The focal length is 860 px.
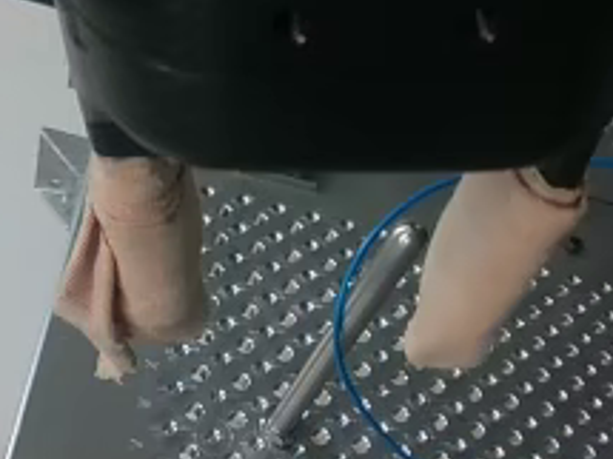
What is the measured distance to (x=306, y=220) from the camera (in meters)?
0.476

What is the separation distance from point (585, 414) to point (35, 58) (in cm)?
39.1

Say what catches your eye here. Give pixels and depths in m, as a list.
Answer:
- slanting metal post (354, 312): 0.312 m

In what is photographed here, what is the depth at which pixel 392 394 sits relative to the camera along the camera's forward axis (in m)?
0.426

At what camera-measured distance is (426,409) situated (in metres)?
0.427

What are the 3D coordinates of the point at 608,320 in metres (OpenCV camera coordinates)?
(0.172, 0.052, 0.501)

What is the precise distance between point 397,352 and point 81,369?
15.9 cm

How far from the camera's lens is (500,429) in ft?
1.422

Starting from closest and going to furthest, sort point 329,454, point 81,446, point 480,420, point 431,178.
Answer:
point 81,446 → point 329,454 → point 480,420 → point 431,178

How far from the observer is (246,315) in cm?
43.2

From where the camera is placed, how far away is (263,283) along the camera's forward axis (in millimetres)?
442

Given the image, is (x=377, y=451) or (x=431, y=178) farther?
(x=431, y=178)

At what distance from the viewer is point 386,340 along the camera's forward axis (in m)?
0.444

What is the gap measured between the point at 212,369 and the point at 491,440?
0.142m

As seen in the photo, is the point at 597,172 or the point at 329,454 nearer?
the point at 329,454

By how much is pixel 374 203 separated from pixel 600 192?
0.163 metres

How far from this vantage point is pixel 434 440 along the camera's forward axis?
16.44 inches

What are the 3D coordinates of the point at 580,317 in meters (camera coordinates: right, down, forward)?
(0.154, 0.050, 0.496)
